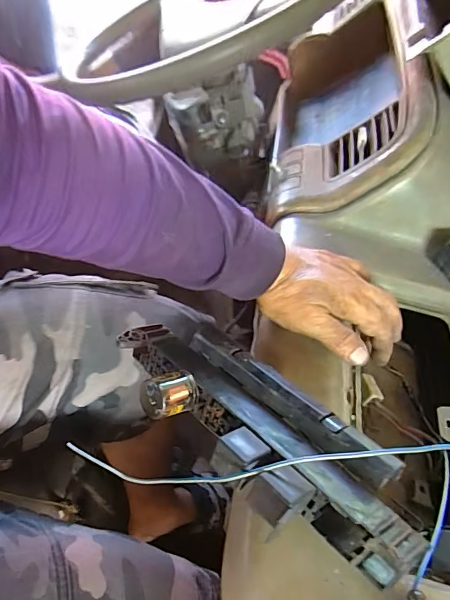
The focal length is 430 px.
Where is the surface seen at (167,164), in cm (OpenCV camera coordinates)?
(-4.8, -9.0, 33.6)

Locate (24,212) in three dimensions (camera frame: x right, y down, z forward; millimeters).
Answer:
(-131, -51, 273)

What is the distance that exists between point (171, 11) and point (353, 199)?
514 millimetres

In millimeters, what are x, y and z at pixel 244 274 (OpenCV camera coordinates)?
(11, -13, 394)

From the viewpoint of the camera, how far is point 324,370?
398 millimetres

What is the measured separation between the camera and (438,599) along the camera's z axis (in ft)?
0.907

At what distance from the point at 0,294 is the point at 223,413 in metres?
0.275

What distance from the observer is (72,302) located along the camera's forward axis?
45.3 cm

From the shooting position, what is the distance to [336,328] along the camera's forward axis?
38.7 cm

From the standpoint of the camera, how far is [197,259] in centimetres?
36.8

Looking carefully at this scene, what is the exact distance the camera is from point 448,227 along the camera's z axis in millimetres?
538

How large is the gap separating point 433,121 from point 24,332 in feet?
1.561

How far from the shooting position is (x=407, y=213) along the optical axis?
20.76 inches

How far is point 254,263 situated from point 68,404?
25.7 cm

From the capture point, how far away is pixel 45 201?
0.275 metres

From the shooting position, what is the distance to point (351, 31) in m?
0.849

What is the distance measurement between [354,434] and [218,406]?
3.82 inches

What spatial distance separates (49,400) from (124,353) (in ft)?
0.324
